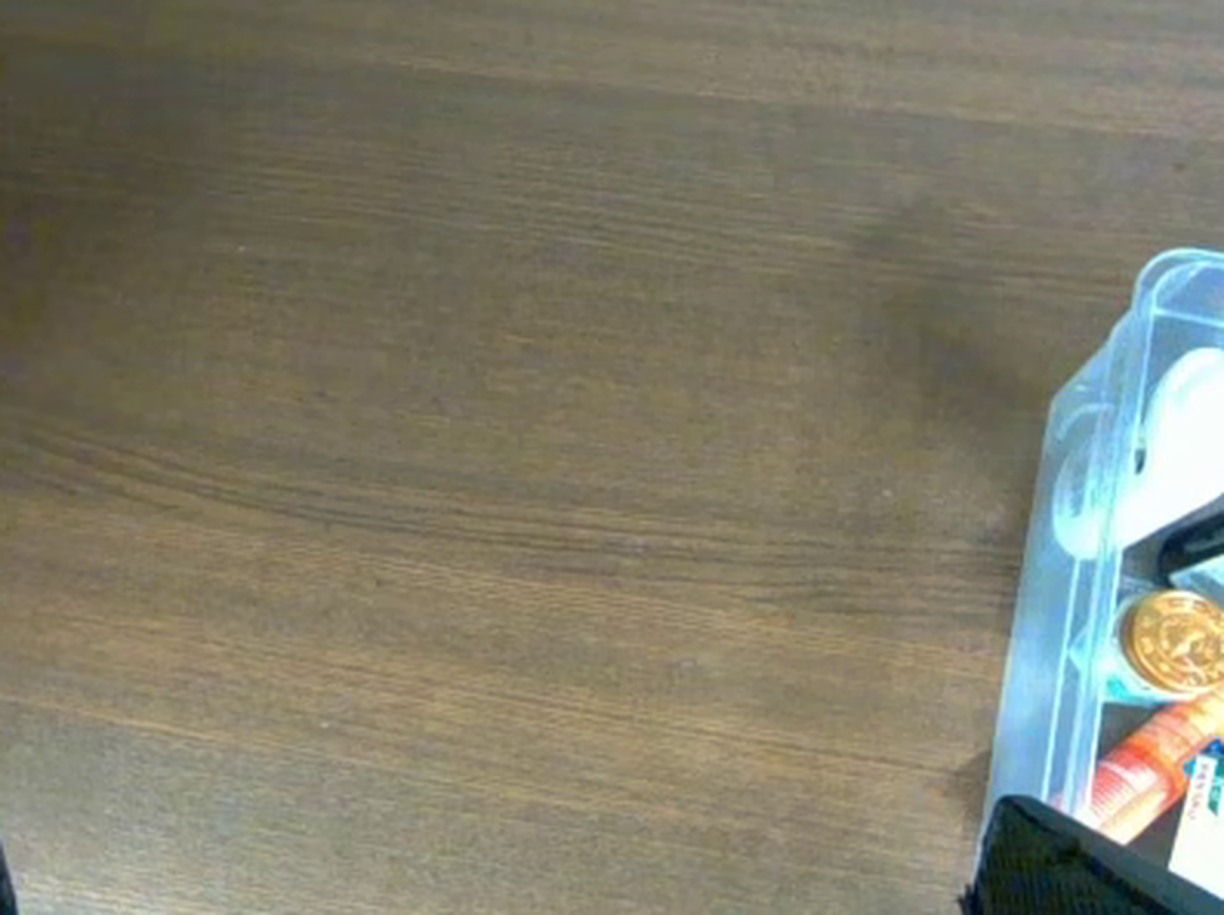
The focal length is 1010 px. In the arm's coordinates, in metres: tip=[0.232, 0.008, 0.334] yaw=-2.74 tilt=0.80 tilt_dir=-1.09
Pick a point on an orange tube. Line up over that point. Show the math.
Orange tube: at (1139, 774)
Going straight down, the gripper lands at: (557, 857)
Offset right in the image ≈ 0.226 m
Offset up in the image ≈ 0.032 m
Image right, in the arm's axes = (cos(yaw), sin(yaw)) = (cos(-2.74), sin(-2.74)) = (-0.920, -0.391)
Image up, in the arm's axes = (-sin(yaw), cos(yaw)) = (0.391, -0.920)
Move = offset right * image right + offset up * image up = 0.226 * (-0.920, -0.391) + 0.032 * (0.391, -0.920) = (-0.195, -0.118) m
Target = tip + move = (0.232, 0.008) + (-0.195, -0.118) = (0.037, -0.110) m
Distance to move = sqrt((-0.195)^2 + (-0.118)^2) = 0.228 m
Already lined up (within 0.02 m)? 0.228 >= 0.02, so no
